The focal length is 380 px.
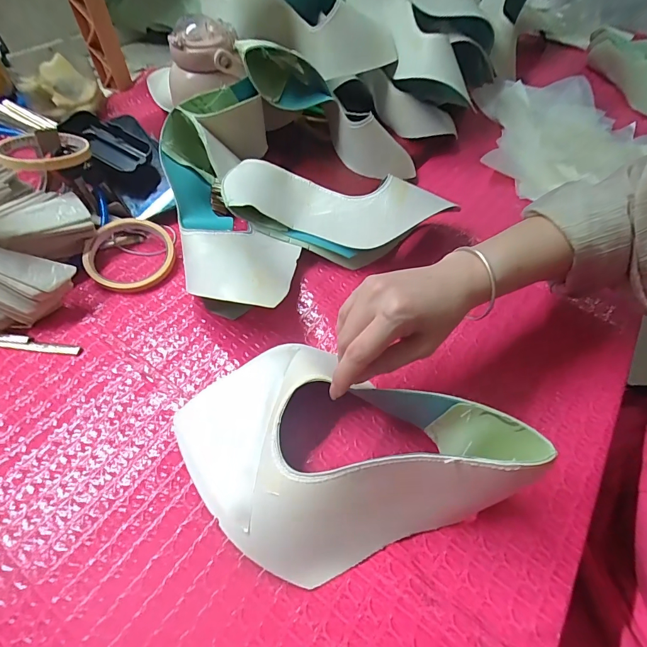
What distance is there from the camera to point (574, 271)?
0.32m

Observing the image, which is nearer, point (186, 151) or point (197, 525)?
point (197, 525)

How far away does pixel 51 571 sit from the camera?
0.26 metres

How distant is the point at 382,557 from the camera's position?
0.881 feet

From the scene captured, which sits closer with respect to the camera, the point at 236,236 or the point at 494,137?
the point at 236,236

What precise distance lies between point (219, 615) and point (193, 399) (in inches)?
6.08

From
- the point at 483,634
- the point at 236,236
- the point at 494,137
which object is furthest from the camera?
the point at 494,137

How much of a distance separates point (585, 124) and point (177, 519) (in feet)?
2.57

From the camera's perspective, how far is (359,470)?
255mm

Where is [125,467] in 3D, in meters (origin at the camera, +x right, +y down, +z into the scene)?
(-0.155, 0.113, 0.300)

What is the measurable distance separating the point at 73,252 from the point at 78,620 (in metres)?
0.33

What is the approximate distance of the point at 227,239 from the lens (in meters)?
0.38

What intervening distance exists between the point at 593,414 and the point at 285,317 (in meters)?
0.30

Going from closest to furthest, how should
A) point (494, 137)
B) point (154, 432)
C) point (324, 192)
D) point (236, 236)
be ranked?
point (154, 432)
point (236, 236)
point (324, 192)
point (494, 137)

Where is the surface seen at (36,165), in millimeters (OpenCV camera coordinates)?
(-285, -157, 382)

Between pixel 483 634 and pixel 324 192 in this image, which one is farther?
pixel 324 192

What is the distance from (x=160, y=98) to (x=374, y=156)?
32.5 centimetres

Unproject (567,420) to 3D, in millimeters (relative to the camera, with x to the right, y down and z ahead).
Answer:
(215, 86, 339)

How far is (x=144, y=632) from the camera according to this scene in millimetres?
242

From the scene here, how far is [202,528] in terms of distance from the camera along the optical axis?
27.6 centimetres

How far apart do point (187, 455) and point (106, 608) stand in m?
0.10

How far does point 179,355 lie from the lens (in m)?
0.36

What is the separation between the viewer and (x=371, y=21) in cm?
52.5
